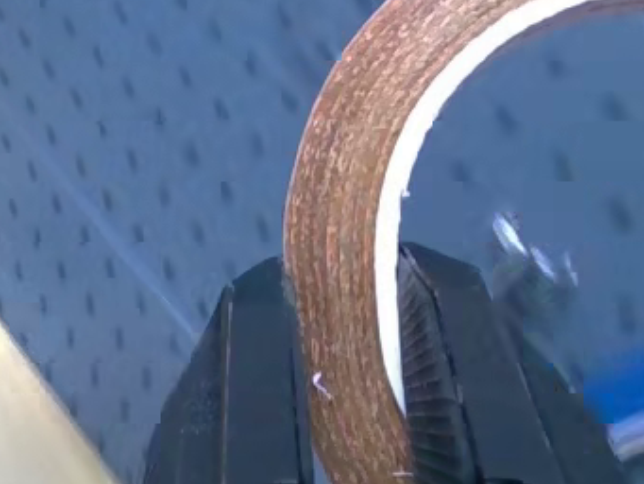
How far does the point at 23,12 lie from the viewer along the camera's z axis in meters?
0.344

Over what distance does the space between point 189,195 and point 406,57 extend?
220 mm

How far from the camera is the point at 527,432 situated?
0.224 ft

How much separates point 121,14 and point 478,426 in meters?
0.291

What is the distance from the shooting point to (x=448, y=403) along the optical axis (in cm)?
7.1

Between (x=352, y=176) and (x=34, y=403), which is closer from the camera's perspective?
(x=352, y=176)

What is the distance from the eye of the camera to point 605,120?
0.768 feet

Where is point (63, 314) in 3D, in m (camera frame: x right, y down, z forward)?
(-0.125, 0.035, 0.358)

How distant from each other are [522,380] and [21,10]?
339 millimetres

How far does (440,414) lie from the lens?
0.073 m

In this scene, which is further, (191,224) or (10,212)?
(10,212)

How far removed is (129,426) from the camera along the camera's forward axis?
13.61 inches

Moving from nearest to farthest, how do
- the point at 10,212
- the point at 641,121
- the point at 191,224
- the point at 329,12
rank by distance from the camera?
the point at 641,121 → the point at 329,12 → the point at 191,224 → the point at 10,212

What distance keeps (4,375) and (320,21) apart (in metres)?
0.243

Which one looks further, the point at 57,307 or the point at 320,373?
the point at 57,307

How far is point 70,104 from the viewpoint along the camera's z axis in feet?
1.109

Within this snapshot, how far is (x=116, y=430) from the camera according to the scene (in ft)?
1.148

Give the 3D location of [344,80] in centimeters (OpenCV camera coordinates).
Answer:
(0.3, -2.2, 10.4)

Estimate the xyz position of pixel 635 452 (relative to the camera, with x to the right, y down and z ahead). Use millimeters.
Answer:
(96, 64, 238)

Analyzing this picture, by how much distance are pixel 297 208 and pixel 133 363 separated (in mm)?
259

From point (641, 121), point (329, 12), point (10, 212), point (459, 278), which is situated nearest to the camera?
point (459, 278)

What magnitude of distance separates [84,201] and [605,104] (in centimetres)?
22.6

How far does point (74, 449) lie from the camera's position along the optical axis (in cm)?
36.5
